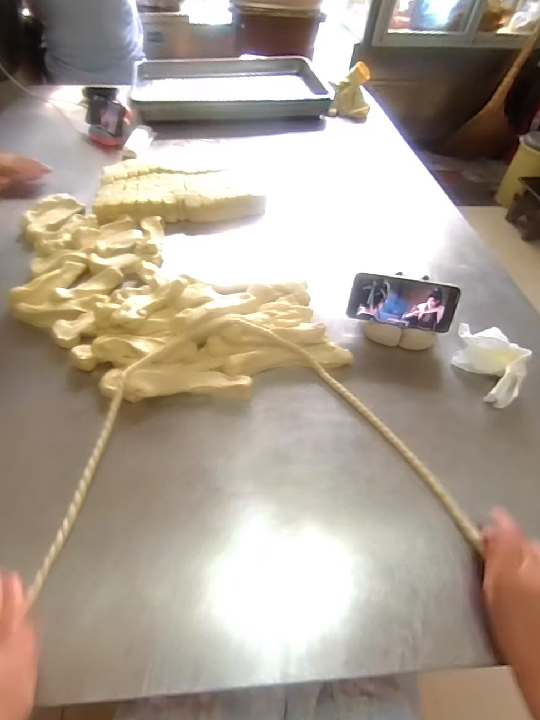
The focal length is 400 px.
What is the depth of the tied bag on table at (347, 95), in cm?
118.3
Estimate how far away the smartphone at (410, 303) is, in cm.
60.0
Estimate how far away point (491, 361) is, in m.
0.551
